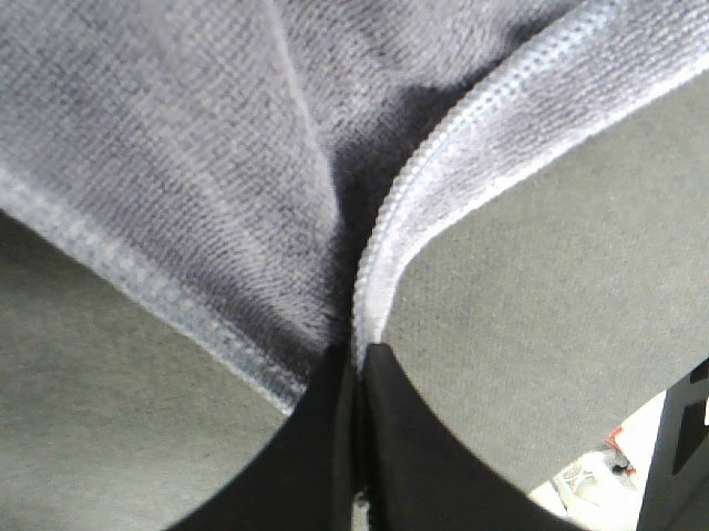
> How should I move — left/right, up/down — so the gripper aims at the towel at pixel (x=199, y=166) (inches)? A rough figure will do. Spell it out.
left by one inch / up by two inches
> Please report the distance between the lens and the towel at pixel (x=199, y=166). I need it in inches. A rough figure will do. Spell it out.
four inches
